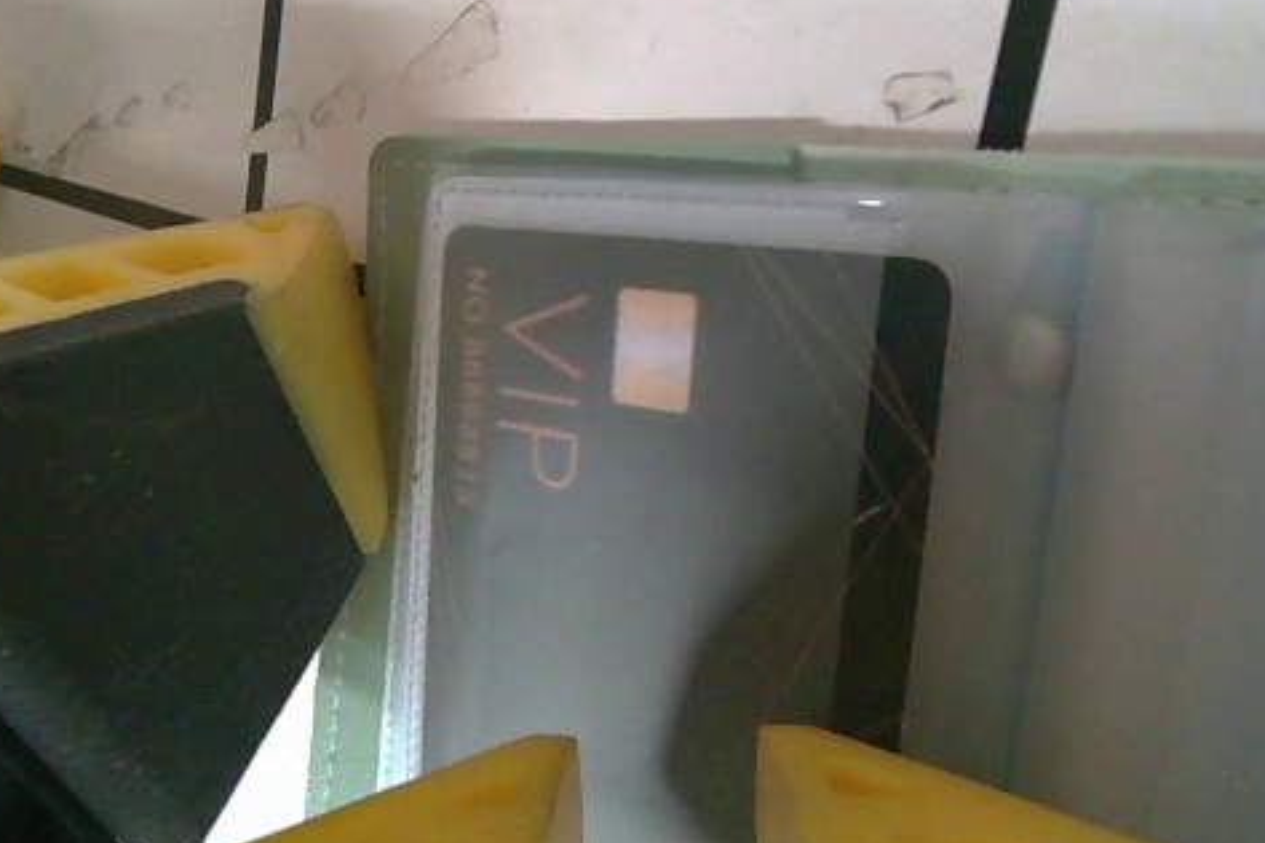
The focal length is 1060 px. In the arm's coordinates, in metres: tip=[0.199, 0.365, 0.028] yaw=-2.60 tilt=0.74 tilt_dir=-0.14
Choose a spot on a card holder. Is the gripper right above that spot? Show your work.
Card holder: pixel (1234, 544)
Where the gripper would land: (745, 741)
Offset right in the image: about 0.043 m
Offset up in the image: about 0.022 m
Image right, in the arm's axes = (cos(yaw), sin(yaw)) = (cos(-2.60), sin(-2.60)) = (-0.857, -0.516)
Image up, in the arm's axes = (-sin(yaw), cos(yaw)) = (0.516, -0.857)
Move = offset right * image right + offset up * image up = 0.043 * (-0.857, -0.516) + 0.022 * (0.516, -0.857) = (-0.025, -0.041) m
New position = tip + move = (0.199, 0.365) + (-0.025, -0.041) = (0.174, 0.324) m
Distance to move = sqrt((-0.025)^2 + (-0.041)^2) = 0.048 m
Lined up (within 0.02 m)? 0.048 >= 0.02, so no
